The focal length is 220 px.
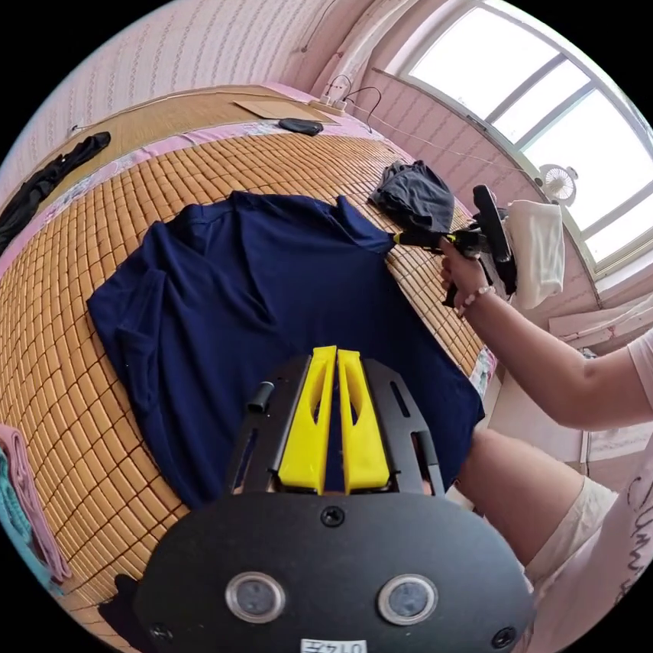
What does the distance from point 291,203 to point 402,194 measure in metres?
0.34

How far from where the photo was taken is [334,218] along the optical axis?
42.0 cm

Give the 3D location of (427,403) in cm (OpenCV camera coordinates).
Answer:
(18.2, 13.7, 34.6)

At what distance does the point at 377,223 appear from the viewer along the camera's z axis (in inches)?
20.33

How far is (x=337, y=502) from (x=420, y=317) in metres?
0.45

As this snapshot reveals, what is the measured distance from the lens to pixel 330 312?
34.6 cm

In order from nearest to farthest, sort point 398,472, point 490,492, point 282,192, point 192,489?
1. point 398,472
2. point 192,489
3. point 490,492
4. point 282,192

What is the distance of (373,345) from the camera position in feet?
1.15

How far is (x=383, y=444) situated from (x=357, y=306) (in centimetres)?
31.1

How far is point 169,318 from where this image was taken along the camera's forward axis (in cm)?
25.7

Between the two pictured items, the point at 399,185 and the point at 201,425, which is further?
the point at 399,185

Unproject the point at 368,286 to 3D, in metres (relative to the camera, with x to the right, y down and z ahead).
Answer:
(0.077, -0.074, 0.392)

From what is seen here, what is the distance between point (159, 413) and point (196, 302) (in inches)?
6.15

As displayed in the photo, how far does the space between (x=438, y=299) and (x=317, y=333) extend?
13.28 inches

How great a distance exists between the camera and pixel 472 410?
389 mm

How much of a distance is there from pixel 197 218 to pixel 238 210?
8.3 centimetres

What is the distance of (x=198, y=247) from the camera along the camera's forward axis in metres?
0.30

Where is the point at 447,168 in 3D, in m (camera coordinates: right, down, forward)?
(0.953, -1.325, 1.324)

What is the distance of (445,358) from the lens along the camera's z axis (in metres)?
0.40

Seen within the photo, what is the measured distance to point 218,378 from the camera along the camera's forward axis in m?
0.26

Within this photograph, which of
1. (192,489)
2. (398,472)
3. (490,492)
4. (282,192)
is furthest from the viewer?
(282,192)
